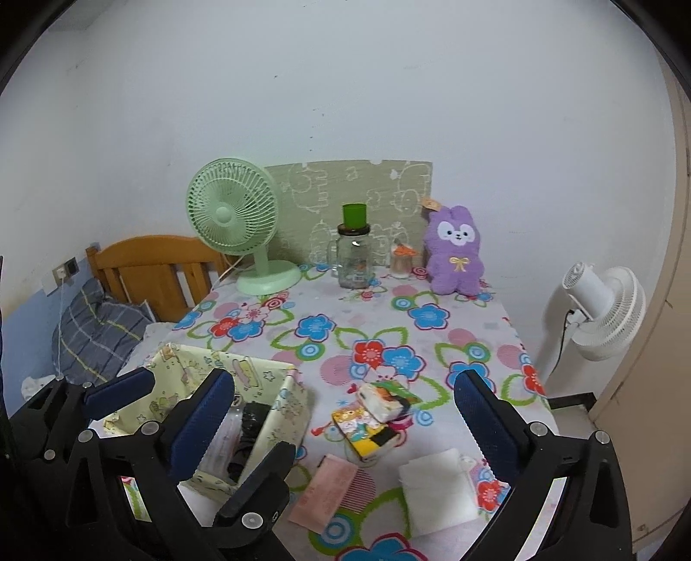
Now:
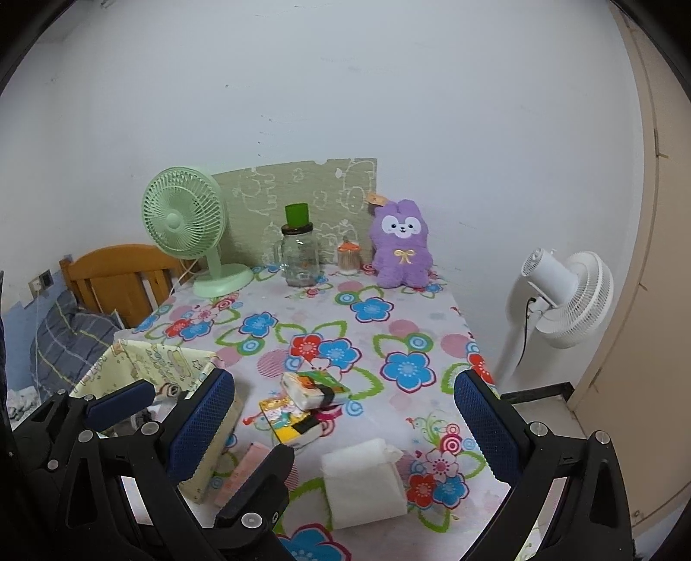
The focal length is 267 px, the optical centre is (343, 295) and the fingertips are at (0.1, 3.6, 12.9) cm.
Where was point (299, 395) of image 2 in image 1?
[379, 408]
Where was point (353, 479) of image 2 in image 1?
[429, 488]
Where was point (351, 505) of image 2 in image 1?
[427, 513]
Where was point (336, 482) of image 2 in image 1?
[413, 492]
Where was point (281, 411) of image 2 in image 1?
[357, 423]
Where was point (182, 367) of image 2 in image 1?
[249, 377]
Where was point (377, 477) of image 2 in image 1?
[451, 485]
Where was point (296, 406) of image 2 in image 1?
[372, 418]
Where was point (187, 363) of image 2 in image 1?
[256, 374]
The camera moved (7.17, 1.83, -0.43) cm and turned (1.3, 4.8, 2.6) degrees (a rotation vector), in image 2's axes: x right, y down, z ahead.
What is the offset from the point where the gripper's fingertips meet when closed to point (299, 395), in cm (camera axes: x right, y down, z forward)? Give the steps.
Match in image 1: (379, 408)
Lens distortion: too large to triangulate
Depth by eye ≈ 27.9 cm
Right of the camera ≈ -4.9 cm
Down from the camera ≈ 11.1 cm
Offset = (right, down, depth) − fingertips = (-4.9, 11.1, 27.9) − (0.1, 3.6, 12.9) = (-5.0, 7.5, 15.0) cm
If I closed now, would that point be between the fingertips? no
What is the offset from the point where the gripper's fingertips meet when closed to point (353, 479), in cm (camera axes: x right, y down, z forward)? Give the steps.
Match in image 1: (429, 488)
Lens distortion: too large to triangulate
Depth by eye ≈ 21.2 cm
Right of the camera ≈ 1.0 cm
Down from the camera ≈ 17.6 cm
Offset = (right, down, depth) − fingertips = (1.0, 17.6, 21.2) − (0.1, 3.6, 12.9) = (0.9, 14.0, 8.3) cm
If I closed now, would that point be between the fingertips? no
